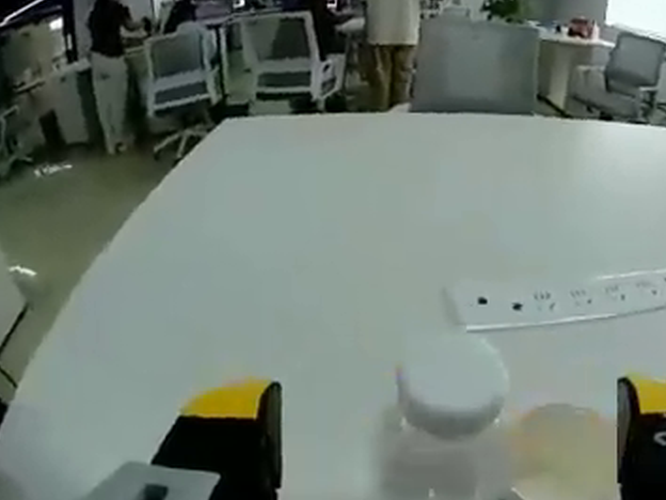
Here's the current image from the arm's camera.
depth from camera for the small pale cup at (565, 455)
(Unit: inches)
6.3 inches
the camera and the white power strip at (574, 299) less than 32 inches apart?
yes
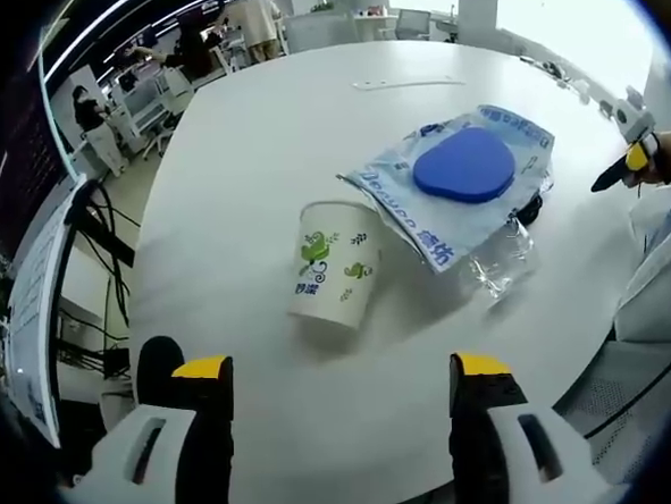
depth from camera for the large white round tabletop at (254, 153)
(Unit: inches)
13.0 inches
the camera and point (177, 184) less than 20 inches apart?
yes
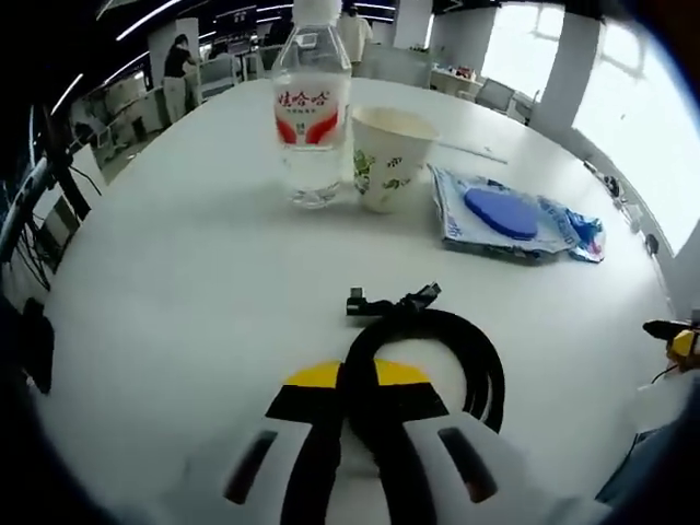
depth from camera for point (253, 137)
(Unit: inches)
11.2 inches
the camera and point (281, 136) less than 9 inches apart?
yes
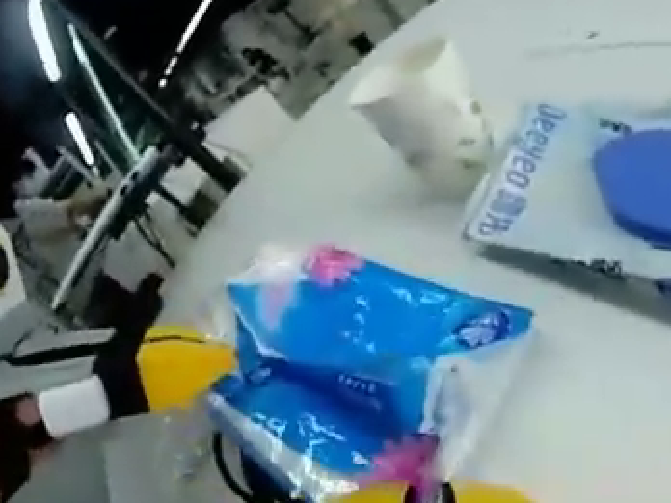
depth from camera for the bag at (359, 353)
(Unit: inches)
6.2 inches
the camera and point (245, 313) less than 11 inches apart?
yes
